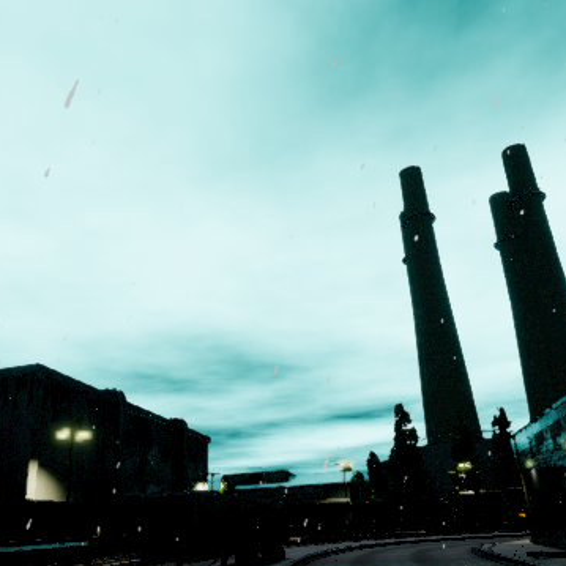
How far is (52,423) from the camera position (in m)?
41.1

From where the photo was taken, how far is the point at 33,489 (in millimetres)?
36399

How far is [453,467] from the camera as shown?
71276 mm

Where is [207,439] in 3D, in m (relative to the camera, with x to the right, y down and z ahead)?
(-11.91, 25.05, 74.52)

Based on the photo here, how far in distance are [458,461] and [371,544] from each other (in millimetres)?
37796

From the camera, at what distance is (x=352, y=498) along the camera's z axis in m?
73.4

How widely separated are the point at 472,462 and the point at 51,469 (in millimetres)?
56255

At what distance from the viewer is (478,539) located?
49.7 meters

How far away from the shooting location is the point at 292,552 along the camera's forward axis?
37.4 m

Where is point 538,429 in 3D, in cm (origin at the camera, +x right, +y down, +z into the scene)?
(1651, 1005, 3298)

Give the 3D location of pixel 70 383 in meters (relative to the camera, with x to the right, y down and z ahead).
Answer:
(-19.27, 9.59, 43.23)

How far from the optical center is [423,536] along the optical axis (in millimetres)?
57690

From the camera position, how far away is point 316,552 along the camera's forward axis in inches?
1408

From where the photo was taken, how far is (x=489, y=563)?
25.5 meters
